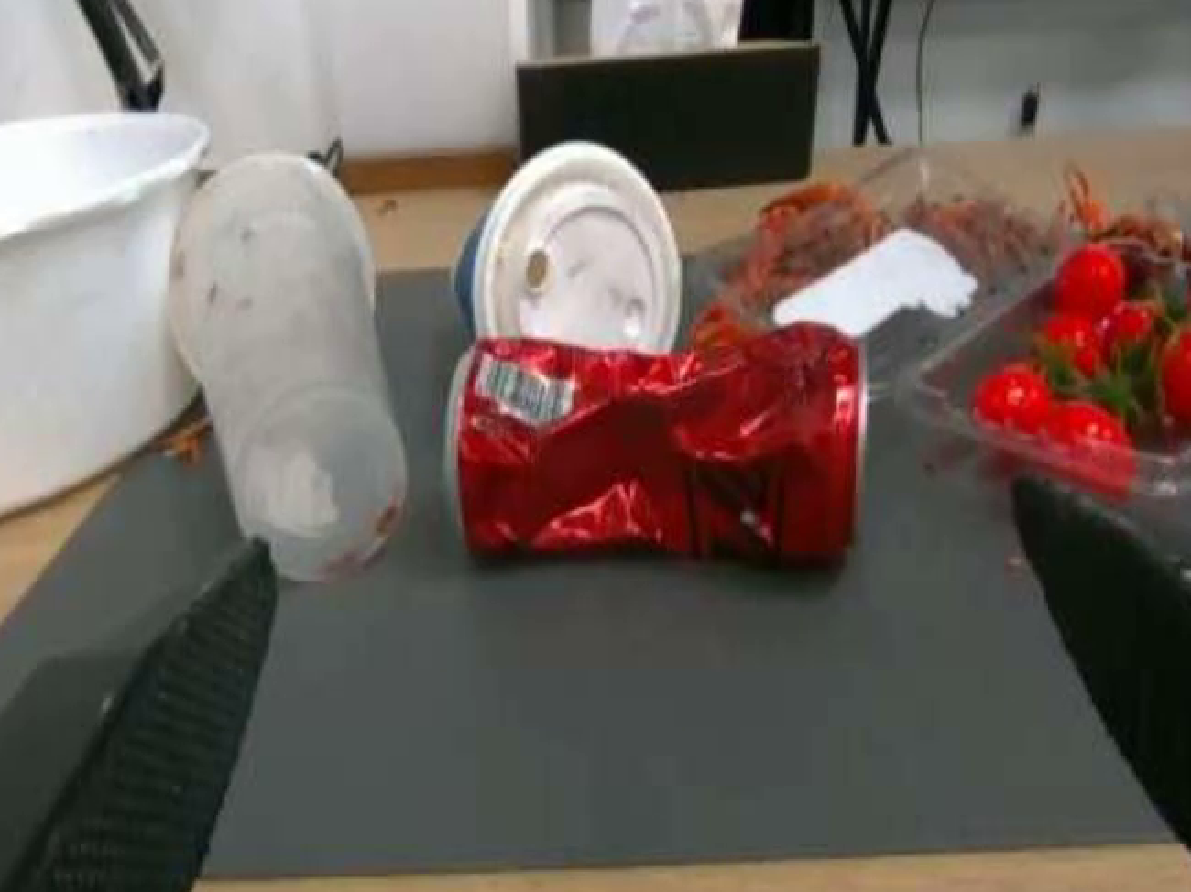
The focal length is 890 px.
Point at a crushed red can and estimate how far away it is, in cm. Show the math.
Position in the image: (721, 451)
Opposite edges: (446, 444), (862, 444)
Size in the image = 862 − 446 = 416 px
Physical size ≈ 12.9 cm
Distance = focal length × physical size ÷ size in the image = 890 × 12.9 ÷ 416 = 27.6 cm
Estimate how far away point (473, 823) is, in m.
0.228
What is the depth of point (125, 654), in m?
0.091
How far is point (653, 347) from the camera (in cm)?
37.0
